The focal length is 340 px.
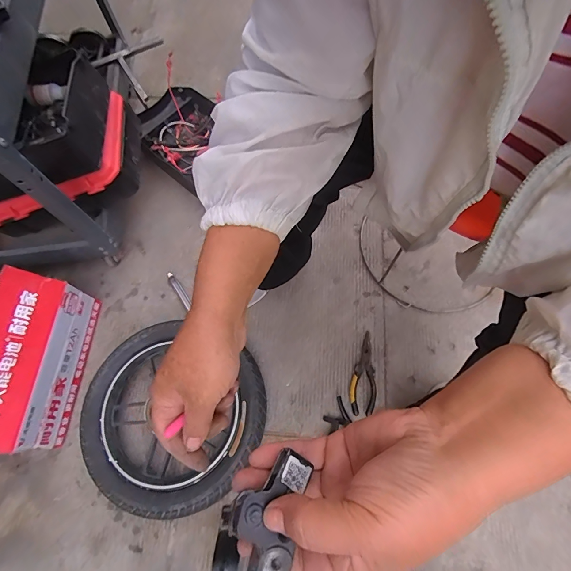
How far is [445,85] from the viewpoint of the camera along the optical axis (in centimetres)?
21.3

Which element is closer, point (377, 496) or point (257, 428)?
point (377, 496)

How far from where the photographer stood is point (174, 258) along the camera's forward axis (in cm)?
87.3

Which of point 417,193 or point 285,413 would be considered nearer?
point 417,193

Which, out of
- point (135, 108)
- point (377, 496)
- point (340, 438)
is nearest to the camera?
point (377, 496)

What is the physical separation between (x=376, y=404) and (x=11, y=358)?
699 millimetres

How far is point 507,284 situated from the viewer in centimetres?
31.0

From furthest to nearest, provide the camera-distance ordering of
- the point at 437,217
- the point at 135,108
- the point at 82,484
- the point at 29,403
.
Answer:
1. the point at 135,108
2. the point at 82,484
3. the point at 29,403
4. the point at 437,217

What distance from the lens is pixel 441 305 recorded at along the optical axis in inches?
31.02

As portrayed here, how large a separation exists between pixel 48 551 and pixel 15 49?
0.884 m

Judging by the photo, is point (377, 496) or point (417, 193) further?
point (417, 193)

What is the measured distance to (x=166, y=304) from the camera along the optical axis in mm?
820

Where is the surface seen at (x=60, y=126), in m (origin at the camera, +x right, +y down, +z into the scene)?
(-0.442, -0.314, 0.672)

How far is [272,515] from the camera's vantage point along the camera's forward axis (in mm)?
185

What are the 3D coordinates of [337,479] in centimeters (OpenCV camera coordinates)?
(3.3, 12.3, 21.7)

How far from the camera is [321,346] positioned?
0.770 meters

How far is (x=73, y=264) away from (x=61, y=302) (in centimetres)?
18.2

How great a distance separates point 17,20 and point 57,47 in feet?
1.527

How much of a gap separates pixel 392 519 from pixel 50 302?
0.730m

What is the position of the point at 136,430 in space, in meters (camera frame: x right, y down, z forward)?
(-0.314, 0.305, 0.719)

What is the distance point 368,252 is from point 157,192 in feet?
1.873

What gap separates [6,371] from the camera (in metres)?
0.601

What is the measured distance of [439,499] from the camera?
0.162 metres
